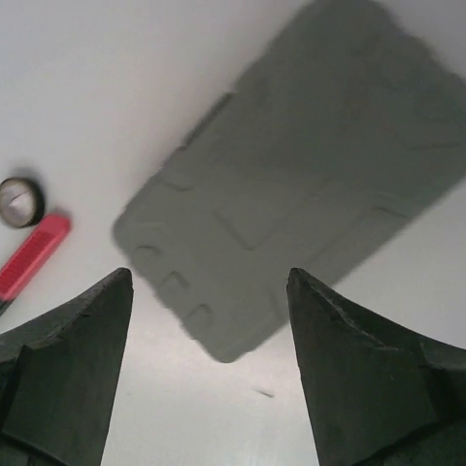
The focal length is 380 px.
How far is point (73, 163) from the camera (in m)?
0.30
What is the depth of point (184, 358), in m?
0.29
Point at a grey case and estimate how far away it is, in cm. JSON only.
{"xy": [345, 131], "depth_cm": 19.2}
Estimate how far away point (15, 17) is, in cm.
30.1
